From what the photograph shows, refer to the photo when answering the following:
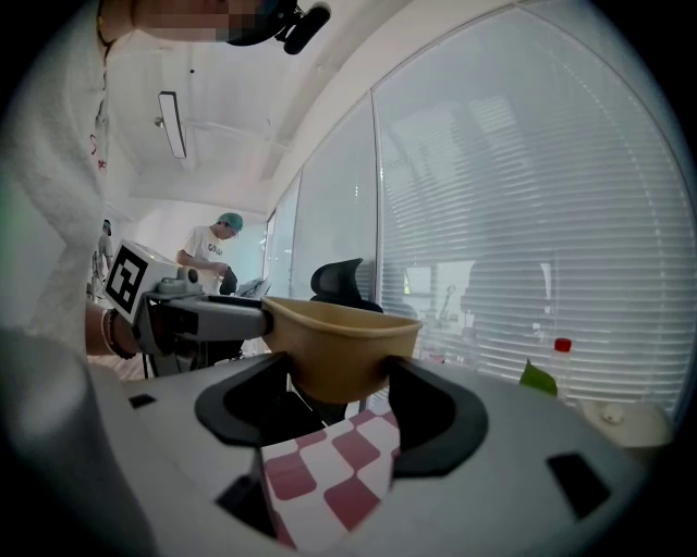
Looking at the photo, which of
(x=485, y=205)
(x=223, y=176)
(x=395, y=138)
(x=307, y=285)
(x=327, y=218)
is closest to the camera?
(x=485, y=205)

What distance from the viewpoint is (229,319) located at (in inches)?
4.60

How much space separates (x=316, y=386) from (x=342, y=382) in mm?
19

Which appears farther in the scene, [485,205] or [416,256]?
[416,256]

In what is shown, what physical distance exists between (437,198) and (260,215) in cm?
330.4

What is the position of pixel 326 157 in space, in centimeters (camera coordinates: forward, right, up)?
(110.8, -13.9, 94.1)

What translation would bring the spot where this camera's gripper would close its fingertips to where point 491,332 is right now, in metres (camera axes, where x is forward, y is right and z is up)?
(0.221, 0.385, -0.087)

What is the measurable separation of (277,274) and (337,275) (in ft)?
4.840

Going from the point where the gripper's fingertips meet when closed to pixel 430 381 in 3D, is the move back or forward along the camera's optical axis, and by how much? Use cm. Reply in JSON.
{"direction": "back", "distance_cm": 4.0}

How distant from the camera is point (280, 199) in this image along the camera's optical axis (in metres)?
2.148

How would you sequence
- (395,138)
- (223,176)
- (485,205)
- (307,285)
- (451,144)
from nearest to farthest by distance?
(485,205) < (451,144) < (395,138) < (307,285) < (223,176)

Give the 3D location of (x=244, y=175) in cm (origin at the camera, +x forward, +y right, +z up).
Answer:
(268.0, -198.8, 204.9)

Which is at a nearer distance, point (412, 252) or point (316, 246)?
point (412, 252)

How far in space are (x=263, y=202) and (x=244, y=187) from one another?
492 mm

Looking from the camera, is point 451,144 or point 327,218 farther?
point 327,218

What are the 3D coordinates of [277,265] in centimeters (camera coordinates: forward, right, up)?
(197.4, -83.8, 15.1)

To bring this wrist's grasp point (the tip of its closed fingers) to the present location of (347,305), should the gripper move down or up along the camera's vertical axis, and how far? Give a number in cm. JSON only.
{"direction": "down", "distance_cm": 5.6}

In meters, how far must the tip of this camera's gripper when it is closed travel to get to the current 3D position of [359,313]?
0.094

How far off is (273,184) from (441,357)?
11.269 ft

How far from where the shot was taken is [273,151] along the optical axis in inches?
88.15

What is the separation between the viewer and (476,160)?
34.6 cm

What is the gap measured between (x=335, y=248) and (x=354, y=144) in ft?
2.157

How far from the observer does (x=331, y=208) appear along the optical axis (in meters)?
0.987

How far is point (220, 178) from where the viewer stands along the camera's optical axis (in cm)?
244.7

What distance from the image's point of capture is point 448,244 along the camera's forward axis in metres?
0.443

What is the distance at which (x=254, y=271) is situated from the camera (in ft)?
9.520

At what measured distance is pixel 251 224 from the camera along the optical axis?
9.376 feet
